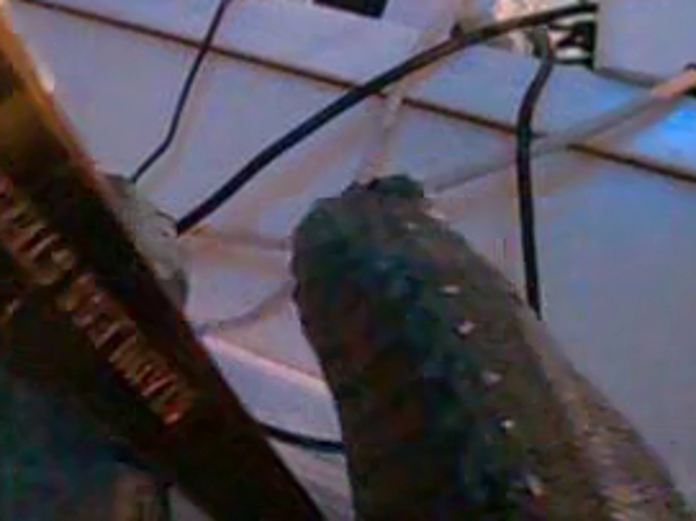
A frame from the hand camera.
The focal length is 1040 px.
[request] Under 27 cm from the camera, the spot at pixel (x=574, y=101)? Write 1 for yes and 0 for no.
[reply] 0
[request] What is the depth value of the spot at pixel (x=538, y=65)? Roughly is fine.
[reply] 50 cm
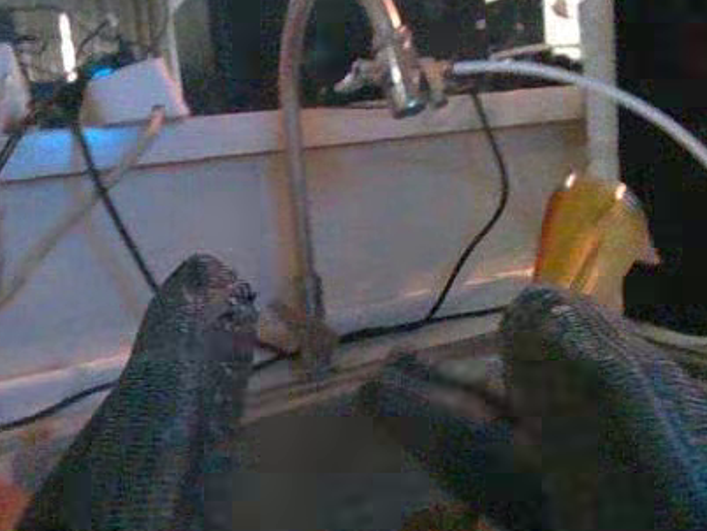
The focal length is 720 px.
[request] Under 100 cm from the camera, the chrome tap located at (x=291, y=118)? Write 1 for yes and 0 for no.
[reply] 1
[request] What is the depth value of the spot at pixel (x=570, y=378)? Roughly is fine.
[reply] 8 cm
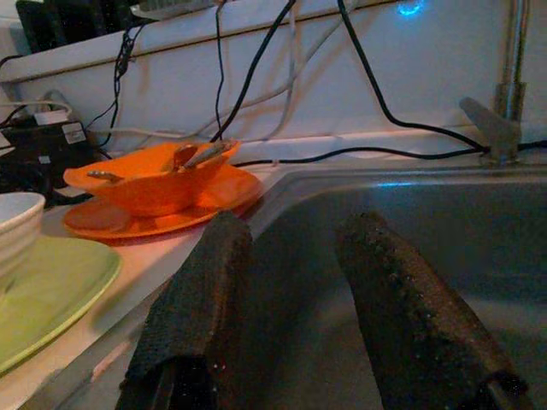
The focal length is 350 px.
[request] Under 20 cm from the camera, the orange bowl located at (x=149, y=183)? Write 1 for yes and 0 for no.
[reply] 0
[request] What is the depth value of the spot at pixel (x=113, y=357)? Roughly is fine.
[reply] 17 cm
